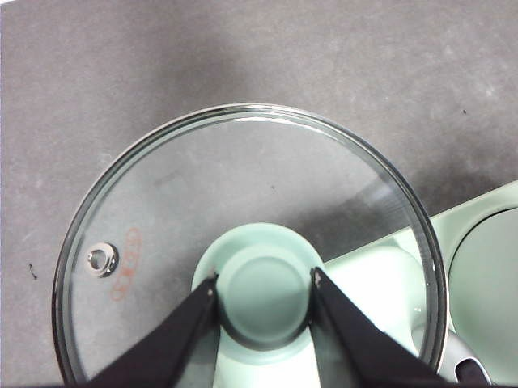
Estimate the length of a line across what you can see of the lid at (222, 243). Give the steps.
Real size ≈ 15.5 cm
Opposite edges: (64, 243), (436, 243)
Size in the image = 436 − 64 = 372 px
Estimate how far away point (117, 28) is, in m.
0.390
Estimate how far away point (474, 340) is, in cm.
27.3
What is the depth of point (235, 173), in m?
0.364
